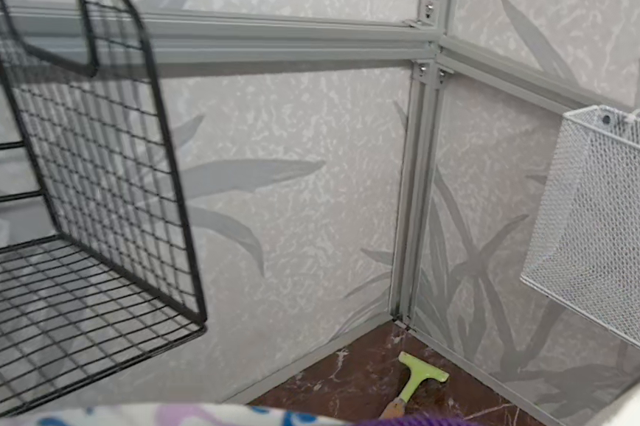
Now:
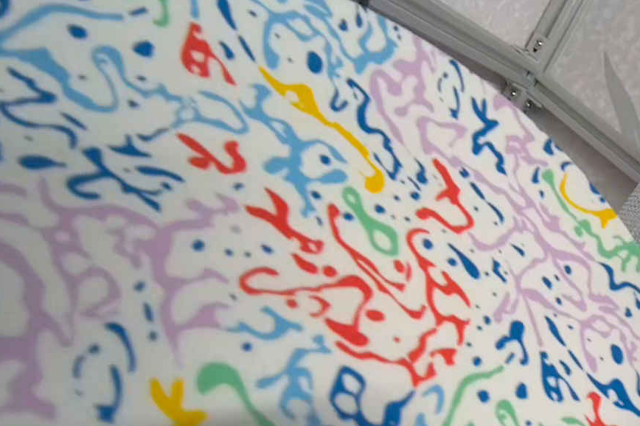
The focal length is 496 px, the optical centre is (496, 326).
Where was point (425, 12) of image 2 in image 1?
[293, 39]
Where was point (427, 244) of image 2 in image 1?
hidden
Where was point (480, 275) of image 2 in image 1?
out of view
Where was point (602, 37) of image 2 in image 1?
out of view
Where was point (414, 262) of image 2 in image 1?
out of view
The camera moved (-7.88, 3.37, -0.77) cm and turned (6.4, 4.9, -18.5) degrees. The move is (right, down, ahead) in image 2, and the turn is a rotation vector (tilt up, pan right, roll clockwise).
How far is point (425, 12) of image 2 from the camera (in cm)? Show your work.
In image 1: (293, 39)
Lens distortion: small, but non-square pixels can throw off triangulation
Estimated depth ≈ 49.9 cm
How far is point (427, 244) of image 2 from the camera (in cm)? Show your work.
In image 1: hidden, so can't triangulate
Estimated depth ≈ 14.1 cm
